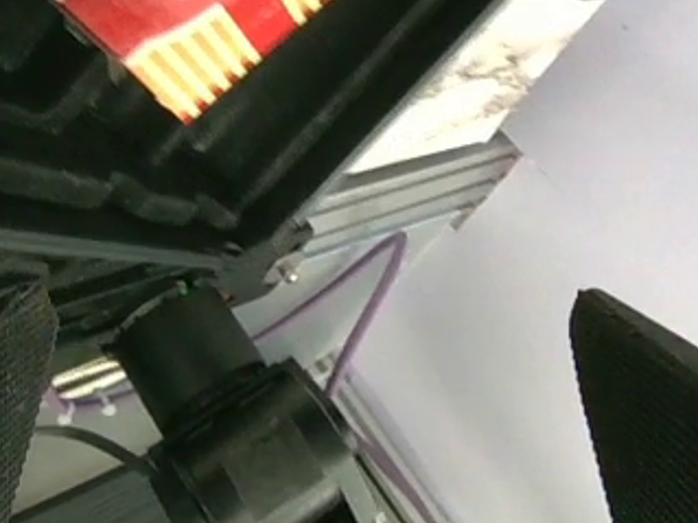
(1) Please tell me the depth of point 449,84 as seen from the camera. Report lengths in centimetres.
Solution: 47.1
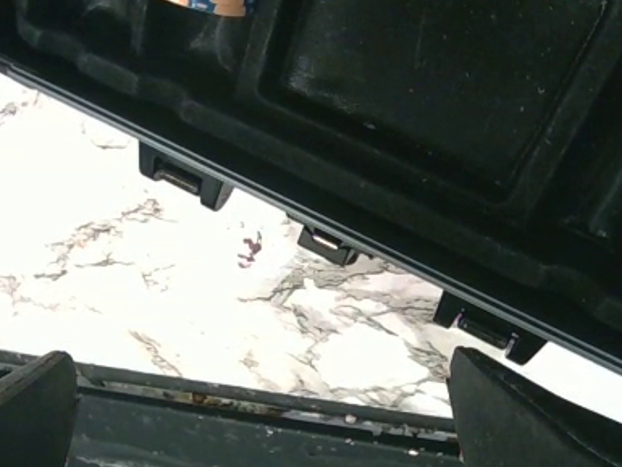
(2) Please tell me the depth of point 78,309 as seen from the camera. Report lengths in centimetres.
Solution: 39.2
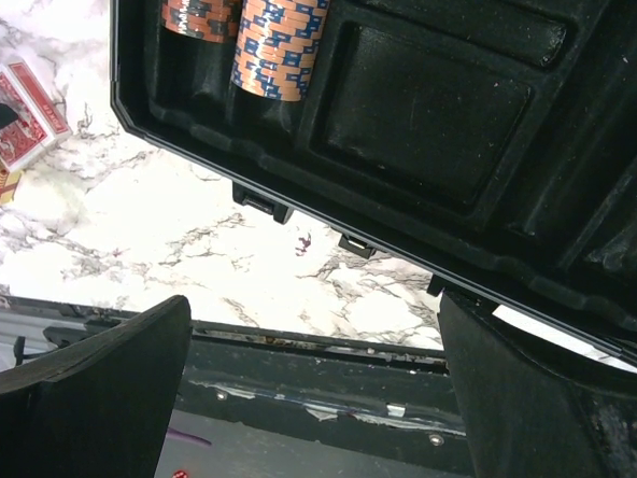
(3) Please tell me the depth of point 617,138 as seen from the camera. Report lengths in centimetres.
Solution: 18.5
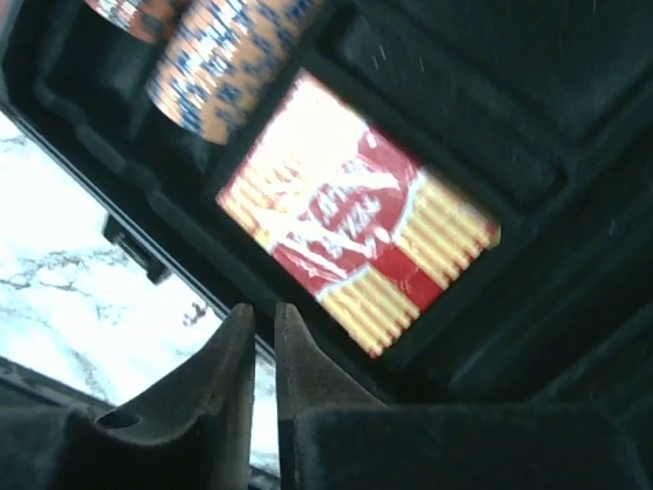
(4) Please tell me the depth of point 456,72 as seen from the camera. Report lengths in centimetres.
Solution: 19.5
